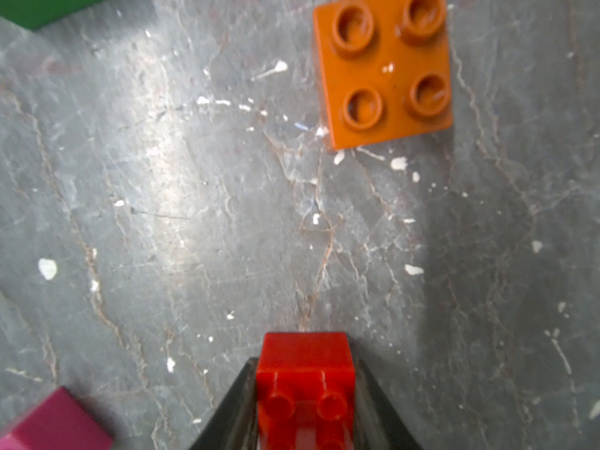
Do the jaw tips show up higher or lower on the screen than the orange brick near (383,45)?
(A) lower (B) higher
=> A
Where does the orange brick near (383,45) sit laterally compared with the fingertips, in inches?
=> right 0.7 inches
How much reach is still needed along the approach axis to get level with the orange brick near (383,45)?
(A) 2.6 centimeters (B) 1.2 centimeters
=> B
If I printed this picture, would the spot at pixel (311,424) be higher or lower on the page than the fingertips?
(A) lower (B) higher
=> A
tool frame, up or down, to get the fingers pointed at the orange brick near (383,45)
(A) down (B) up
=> B
